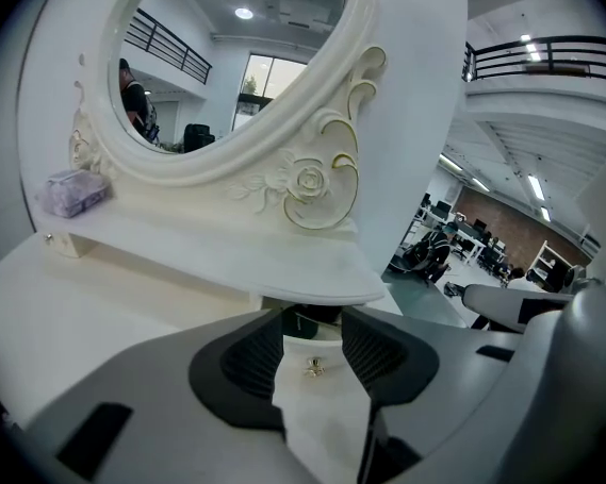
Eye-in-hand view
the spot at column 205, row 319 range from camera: 199 millimetres.
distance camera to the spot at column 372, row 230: 331 millimetres.
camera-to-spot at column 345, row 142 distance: 203 millimetres.
